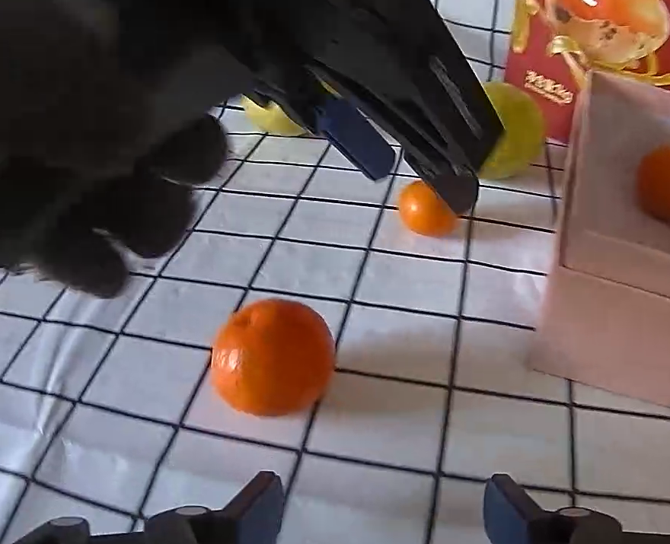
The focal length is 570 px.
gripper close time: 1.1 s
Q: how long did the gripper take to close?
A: The gripper close time was 1.1 s.
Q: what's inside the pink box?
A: There's an orange round fruit in the pink box, partly cut off by the right edge of the photo.
Q: depth from camera for the larger orange at pixel (273, 358)
A: 18.3 cm.
Q: need distance the larger orange at pixel (273, 358) to the spot at pixel (94, 370)
A: 8.8 cm.
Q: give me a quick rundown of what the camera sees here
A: Orange fruits and a couple of yellow-green round fruits sit on a white cloth with a black grid pattern, with a pink box on the right and a red package with gold lettering behind it. A black robotic hand or gripper reaches in from the upper left. Two dark gripper tips show along the bottom edge.
Q: I want to know how far the spot at pixel (304, 389) is from the camera.
A: 18.8 cm.
